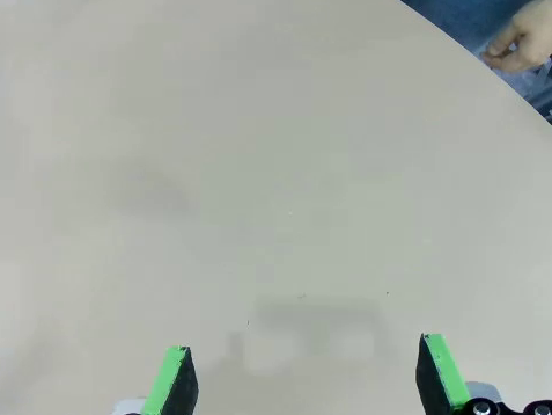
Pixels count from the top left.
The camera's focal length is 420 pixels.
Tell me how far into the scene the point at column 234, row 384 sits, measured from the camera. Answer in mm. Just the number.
252

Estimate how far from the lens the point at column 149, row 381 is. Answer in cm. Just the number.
25.0

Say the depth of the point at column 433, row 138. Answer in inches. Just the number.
11.3

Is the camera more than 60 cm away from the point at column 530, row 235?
No.

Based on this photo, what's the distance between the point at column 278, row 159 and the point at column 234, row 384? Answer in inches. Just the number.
5.9

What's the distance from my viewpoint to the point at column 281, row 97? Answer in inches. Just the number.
11.4

